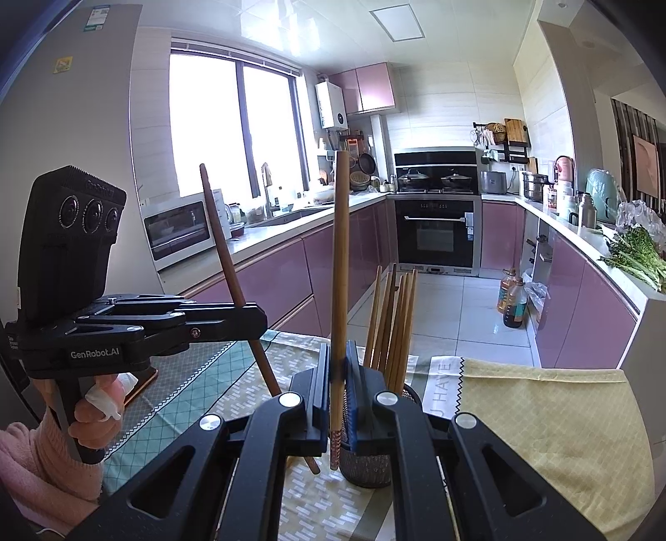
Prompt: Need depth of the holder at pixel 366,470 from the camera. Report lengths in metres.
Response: Somewhere near 0.19m.

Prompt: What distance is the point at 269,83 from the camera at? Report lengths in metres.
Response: About 1.70m from the camera.

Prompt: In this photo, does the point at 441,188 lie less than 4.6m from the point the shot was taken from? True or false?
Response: true

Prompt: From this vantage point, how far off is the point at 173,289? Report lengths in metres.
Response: Maybe 0.67m.

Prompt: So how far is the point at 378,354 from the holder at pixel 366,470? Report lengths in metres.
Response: I get 0.11m.

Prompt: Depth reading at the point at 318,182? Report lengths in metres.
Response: Somewhere near 2.27m.

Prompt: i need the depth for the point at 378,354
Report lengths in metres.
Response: 0.24m.

